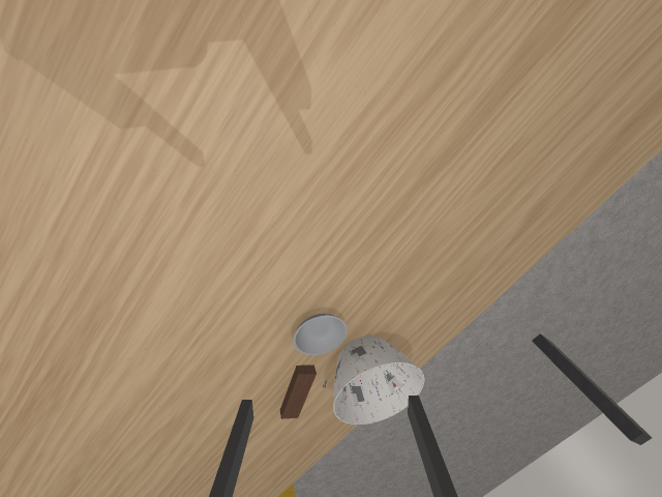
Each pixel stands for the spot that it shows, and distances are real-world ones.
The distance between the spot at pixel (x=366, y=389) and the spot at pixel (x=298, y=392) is 12 centimeters.
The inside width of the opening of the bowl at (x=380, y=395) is 14 centimeters.
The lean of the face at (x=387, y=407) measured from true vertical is 17°.
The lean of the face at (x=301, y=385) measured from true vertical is 90°.
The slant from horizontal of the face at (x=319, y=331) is 2°.
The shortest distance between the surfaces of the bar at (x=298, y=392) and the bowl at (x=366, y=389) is 3 centimeters.
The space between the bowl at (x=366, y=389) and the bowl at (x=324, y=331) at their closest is 2 centimeters.
